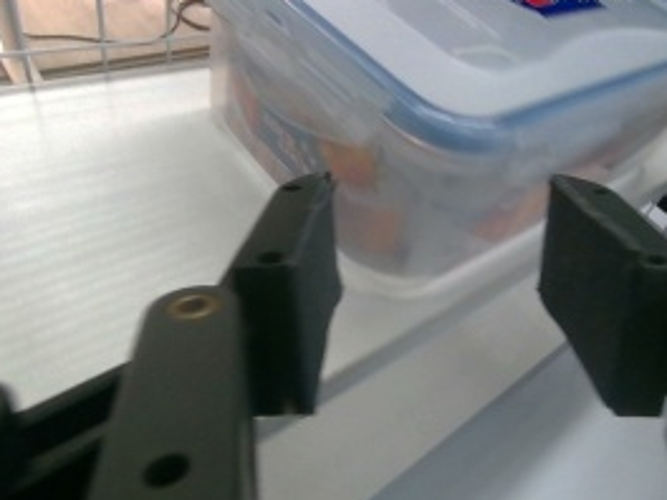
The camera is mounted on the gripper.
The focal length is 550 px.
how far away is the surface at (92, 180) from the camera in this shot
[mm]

The depth is 187 mm.

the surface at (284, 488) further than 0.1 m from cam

yes

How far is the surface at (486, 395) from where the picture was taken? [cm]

Its depth is about 36.8 cm.

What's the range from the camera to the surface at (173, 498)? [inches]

Depth: 2.0 in.

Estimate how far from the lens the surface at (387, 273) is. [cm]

Around 16.5 cm.

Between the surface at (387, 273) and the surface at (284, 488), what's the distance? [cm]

Close to 19.4 cm.

